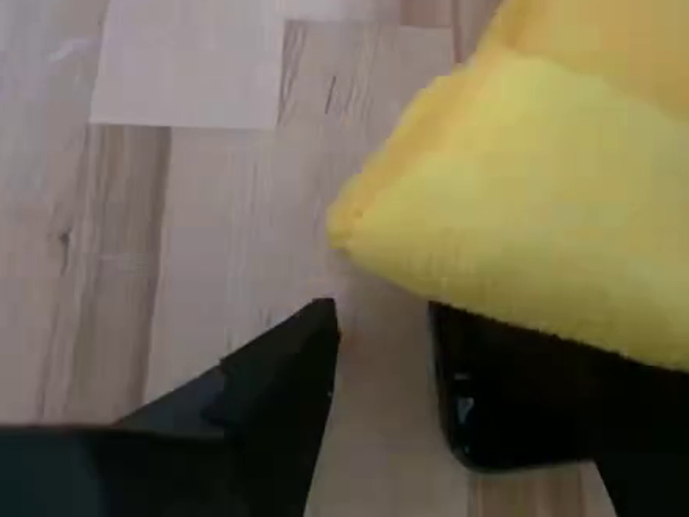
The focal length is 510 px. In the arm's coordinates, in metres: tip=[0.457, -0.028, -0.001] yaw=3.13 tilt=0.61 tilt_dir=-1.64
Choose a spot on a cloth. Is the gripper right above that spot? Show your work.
Cloth: pixel (637, 219)
Where the gripper would land: (452, 327)
Error right in the picture ~ 0.024 m
Error up in the picture ~ 0.013 m
Picture right, in the arm's axes = (cos(yaw), sin(yaw)) = (cos(3.13), sin(3.13)) = (-1.000, 0.012)
Picture up, in the arm's axes = (-sin(yaw), cos(yaw)) = (-0.012, -1.000)
Move = error right * picture right + error up * picture up = 0.024 * (-1.000, 0.012) + 0.013 * (-0.012, -1.000) = (-0.024, -0.013) m
Target = tip + move = (0.457, -0.028) + (-0.024, -0.013) = (0.433, -0.041) m
Distance to move = sqrt((-0.024)**2 + (-0.013)**2) = 0.027 m
Lined up (within 0.02 m)? 0.027 >= 0.02, so no
